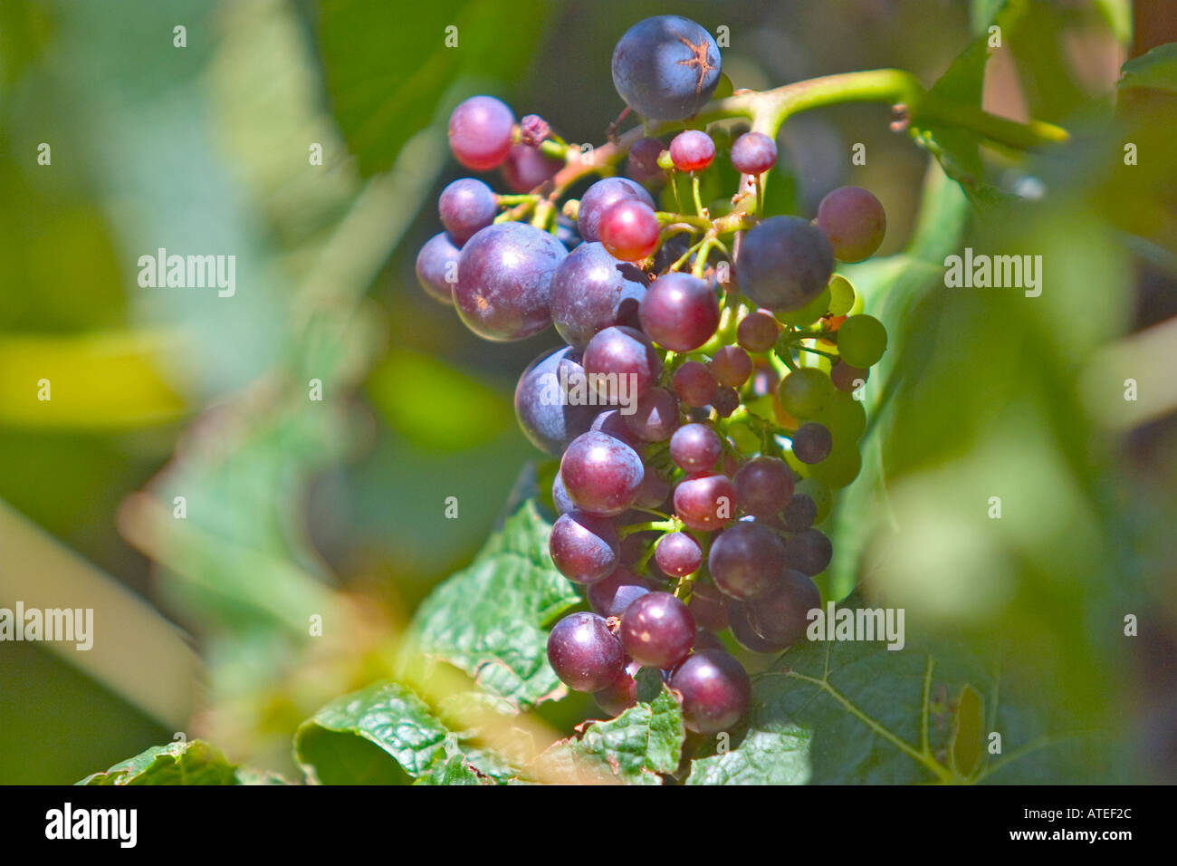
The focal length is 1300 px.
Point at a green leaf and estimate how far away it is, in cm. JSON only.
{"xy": [501, 613], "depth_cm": 22.4}
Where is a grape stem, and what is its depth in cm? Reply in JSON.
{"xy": [818, 98], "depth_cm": 18.9}
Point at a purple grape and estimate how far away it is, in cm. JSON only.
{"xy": [506, 281], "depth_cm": 18.2}
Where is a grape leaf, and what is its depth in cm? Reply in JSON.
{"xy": [897, 719], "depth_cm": 17.8}
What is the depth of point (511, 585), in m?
0.225
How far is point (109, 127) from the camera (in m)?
0.298
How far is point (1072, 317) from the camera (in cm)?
16.5
